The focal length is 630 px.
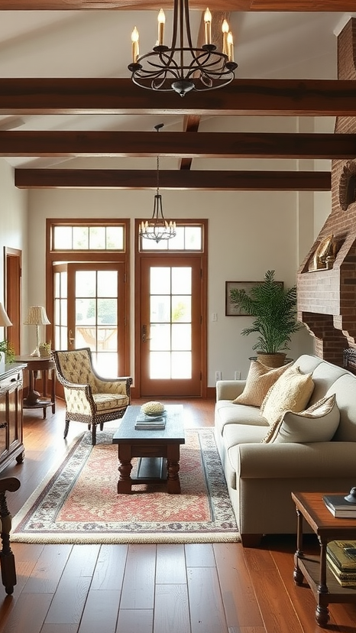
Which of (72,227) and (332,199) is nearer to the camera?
(332,199)

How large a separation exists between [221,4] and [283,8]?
32 cm

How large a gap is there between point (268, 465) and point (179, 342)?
548 centimetres

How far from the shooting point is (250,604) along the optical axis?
314 cm

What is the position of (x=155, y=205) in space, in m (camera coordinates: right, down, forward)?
(-0.26, -1.29, 7.33)

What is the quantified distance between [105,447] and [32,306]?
104 inches

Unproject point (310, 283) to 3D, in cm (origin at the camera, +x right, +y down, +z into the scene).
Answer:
(144, -36, 694)

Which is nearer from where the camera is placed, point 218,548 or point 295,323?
point 218,548

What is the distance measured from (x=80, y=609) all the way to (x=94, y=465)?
2576mm

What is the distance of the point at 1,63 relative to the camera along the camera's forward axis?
503cm

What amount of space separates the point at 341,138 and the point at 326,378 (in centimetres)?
262

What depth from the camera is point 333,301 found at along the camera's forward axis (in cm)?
595

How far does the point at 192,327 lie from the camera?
9.19 metres

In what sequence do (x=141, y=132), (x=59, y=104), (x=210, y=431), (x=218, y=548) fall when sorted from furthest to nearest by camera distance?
(x=210, y=431), (x=141, y=132), (x=59, y=104), (x=218, y=548)

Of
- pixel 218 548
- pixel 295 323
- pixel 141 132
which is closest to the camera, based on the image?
pixel 218 548

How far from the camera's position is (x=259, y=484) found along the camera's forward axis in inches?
151

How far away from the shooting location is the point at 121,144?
19.3 feet

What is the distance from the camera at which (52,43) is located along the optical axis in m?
4.89

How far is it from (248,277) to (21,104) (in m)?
5.22

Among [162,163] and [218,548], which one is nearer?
[218,548]

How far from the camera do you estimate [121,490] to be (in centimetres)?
484

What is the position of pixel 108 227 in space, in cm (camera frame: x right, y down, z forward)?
(-101, -129, 915)

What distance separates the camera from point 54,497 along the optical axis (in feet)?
15.6
